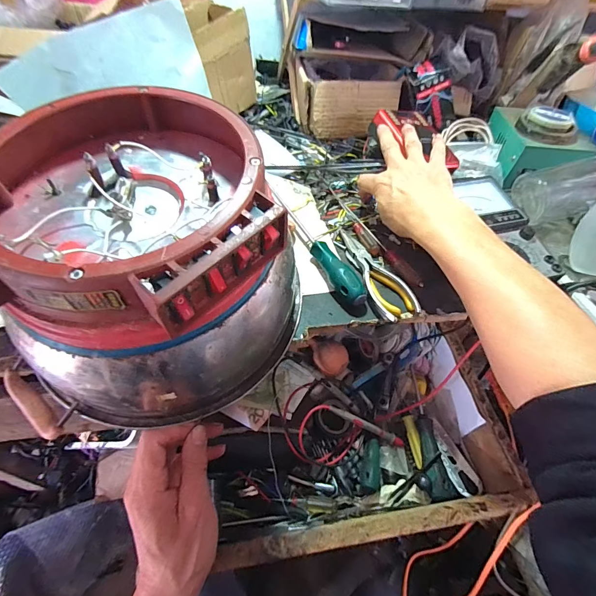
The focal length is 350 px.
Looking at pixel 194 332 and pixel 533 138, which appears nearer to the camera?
pixel 194 332

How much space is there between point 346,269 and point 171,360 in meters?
0.22

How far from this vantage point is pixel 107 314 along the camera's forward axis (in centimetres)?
22.0

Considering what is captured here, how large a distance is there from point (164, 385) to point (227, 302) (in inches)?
4.43

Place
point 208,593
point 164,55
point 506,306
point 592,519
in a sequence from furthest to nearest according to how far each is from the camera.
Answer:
point 208,593 → point 164,55 → point 506,306 → point 592,519

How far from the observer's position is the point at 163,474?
0.29 m

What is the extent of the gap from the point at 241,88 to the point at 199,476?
1.912 feet

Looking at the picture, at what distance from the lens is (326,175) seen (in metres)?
0.55

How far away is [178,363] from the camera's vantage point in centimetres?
26.4

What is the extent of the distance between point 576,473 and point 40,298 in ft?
1.10

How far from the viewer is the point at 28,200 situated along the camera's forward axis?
27.7cm

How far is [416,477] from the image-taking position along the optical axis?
17.46 inches

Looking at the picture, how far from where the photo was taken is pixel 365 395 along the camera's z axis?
55.0cm

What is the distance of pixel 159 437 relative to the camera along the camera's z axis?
298 millimetres

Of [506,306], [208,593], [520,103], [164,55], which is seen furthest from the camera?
[520,103]

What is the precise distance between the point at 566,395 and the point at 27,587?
1046 mm

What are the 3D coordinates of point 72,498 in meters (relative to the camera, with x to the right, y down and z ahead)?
(-0.575, 0.505, 0.902)

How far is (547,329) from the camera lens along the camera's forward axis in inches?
9.99

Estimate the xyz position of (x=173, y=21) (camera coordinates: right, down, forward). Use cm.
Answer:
(-16.2, -36.0, 42.8)

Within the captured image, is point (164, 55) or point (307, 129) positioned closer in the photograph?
point (164, 55)

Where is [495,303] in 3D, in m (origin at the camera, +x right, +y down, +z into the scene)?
(0.154, 0.003, 0.284)

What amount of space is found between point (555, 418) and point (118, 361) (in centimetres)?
29.4

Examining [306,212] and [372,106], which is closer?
[306,212]
